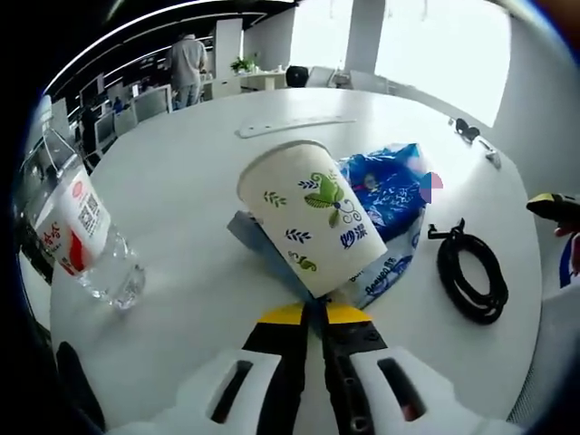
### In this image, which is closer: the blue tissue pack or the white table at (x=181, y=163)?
the blue tissue pack

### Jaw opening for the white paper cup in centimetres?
approximately 5.4 centimetres

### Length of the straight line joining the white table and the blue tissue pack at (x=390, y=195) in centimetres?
approximately 30.1 centimetres

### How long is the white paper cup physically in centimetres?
approximately 8.2 centimetres

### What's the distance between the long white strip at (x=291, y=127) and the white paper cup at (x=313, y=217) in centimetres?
approximately 32.8 centimetres

